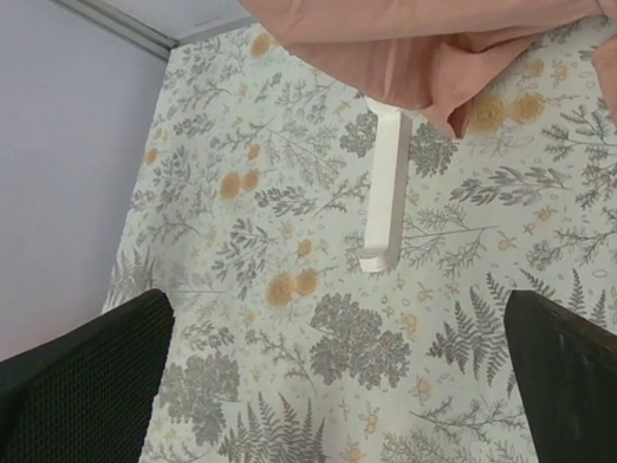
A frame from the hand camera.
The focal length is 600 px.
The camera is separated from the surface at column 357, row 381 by 56.5cm.
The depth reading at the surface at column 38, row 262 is 90.2cm.
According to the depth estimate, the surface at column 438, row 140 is 57.3cm from the camera.
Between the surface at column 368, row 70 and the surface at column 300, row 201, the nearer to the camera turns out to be the surface at column 368, row 70.
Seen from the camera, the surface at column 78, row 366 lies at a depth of 9.7cm.
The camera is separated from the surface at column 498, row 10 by 41.0cm.
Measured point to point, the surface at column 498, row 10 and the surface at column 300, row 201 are 33.1cm apart.
